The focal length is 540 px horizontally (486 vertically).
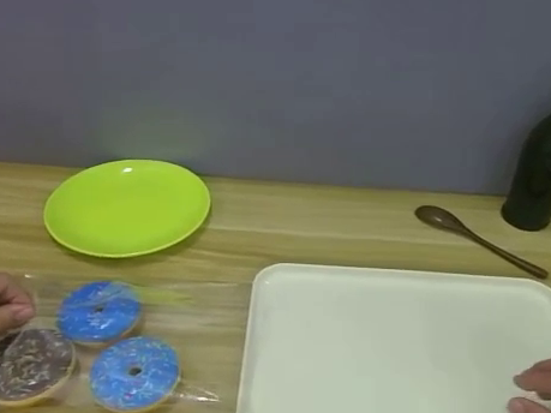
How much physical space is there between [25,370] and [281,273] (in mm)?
233

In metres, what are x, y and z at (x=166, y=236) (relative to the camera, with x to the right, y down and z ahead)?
(-0.112, 0.034, 0.565)

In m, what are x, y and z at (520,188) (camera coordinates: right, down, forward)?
(0.277, -0.023, 0.600)

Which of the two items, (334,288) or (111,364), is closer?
(111,364)

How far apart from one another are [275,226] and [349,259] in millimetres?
94

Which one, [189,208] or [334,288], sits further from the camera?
[189,208]

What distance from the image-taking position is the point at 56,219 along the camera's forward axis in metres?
0.573

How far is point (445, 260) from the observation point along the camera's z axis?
1.861 ft

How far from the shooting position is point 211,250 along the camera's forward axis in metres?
0.566

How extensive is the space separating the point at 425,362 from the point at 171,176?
33.2cm

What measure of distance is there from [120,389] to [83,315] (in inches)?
3.40

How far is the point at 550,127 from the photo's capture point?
1.806 feet

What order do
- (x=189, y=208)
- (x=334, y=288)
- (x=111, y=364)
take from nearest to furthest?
(x=111, y=364)
(x=334, y=288)
(x=189, y=208)

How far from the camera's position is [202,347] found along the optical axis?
478mm

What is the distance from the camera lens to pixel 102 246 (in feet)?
1.820

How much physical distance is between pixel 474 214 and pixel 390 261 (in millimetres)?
149

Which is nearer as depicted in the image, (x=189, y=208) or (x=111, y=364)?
(x=111, y=364)

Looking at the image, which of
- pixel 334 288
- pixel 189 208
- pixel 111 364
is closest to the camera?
pixel 111 364

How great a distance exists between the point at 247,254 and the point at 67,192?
20.6 cm

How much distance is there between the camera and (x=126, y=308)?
0.473 meters

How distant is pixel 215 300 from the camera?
0.511 meters

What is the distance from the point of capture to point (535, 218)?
615 mm

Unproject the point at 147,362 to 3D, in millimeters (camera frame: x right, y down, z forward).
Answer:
(-101, 137, 437)
